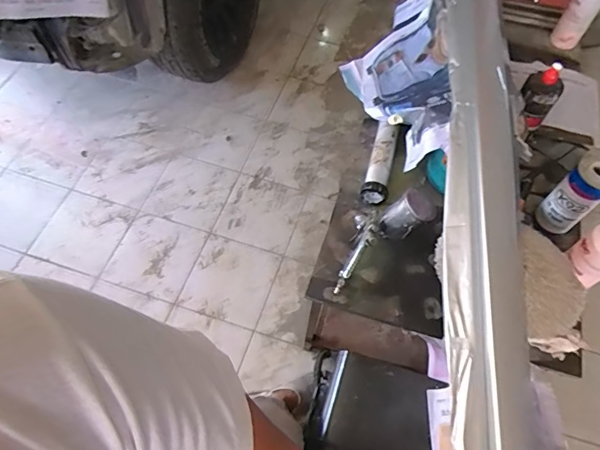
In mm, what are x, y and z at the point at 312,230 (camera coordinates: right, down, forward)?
(52, 23, 1770)

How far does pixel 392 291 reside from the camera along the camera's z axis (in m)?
0.969

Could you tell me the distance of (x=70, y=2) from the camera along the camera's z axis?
1.402m

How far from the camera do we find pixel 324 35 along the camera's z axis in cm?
257.1

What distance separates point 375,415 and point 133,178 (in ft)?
4.659

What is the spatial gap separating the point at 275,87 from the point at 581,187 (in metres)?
1.645

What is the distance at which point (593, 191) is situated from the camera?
34.37 inches

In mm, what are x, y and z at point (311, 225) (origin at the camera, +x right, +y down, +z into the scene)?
(48, 0, 1781)

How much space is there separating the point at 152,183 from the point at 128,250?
1.060 feet

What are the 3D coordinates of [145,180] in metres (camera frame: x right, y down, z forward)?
(-0.667, -0.191, 1.904)

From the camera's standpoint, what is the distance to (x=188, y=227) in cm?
176.5

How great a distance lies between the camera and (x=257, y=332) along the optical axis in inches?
61.16

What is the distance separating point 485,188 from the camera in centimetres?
79.6

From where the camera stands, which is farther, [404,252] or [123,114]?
[123,114]

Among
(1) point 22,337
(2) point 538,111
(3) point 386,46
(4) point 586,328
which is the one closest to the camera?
(1) point 22,337

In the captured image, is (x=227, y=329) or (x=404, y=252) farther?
(x=227, y=329)

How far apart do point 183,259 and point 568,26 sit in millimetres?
1524

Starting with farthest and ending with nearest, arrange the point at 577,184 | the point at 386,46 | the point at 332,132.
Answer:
the point at 332,132
the point at 386,46
the point at 577,184

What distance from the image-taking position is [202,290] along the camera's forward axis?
1.636m

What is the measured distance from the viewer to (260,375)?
1.488m

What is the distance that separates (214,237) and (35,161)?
2.956 ft

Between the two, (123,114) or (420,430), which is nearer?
(420,430)

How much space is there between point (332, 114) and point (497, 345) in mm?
1620
